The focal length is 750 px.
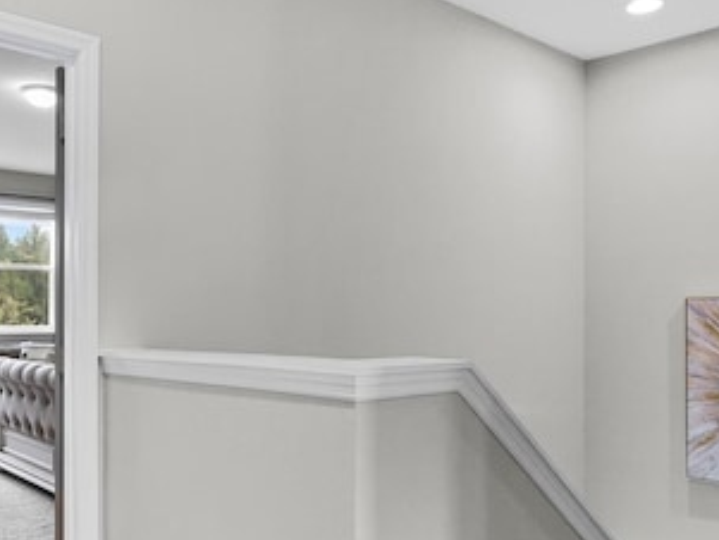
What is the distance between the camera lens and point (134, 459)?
2.02 metres

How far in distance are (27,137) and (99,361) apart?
4.88 metres

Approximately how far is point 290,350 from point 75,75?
1284 millimetres

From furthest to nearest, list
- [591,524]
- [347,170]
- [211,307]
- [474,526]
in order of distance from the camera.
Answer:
[347,170]
[211,307]
[591,524]
[474,526]

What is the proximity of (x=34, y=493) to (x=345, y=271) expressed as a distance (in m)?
2.65

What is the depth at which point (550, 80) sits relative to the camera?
14.6 ft

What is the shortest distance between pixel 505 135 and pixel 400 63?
868mm

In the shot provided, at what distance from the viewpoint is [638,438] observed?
436cm

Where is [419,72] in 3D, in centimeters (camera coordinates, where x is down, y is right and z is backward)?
(-91, 26, -359)

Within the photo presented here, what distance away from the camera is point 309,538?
147 centimetres

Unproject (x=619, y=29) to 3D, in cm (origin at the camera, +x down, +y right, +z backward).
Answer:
(-125, 133, -420)

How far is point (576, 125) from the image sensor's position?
4659mm

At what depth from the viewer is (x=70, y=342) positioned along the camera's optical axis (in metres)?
2.15

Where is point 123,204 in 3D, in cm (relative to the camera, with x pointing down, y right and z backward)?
(-21, -77, -233)

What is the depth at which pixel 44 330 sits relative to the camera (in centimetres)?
809

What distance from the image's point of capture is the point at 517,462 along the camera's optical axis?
69.0 inches

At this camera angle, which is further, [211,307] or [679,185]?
[679,185]

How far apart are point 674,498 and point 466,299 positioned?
1.63 metres

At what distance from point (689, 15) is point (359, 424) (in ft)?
11.3

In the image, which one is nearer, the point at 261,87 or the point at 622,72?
the point at 261,87

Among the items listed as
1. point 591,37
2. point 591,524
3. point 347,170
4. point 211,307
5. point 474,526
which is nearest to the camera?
point 474,526

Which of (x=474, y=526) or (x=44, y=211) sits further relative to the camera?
(x=44, y=211)

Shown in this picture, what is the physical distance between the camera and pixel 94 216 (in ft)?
7.33
